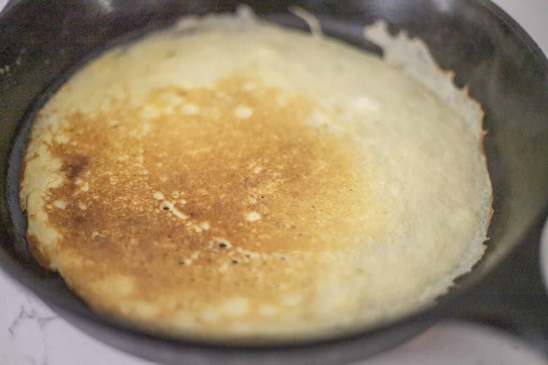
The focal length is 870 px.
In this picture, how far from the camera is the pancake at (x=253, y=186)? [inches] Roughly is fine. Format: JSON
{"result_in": 16}
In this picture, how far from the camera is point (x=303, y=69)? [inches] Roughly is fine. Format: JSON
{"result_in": 19}
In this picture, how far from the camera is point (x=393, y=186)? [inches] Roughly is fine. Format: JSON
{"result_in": 17}
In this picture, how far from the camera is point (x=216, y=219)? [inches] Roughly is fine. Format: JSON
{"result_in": 16}
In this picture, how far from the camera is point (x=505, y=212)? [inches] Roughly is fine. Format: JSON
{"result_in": 16}
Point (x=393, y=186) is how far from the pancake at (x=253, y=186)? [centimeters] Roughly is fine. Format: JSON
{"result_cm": 7}
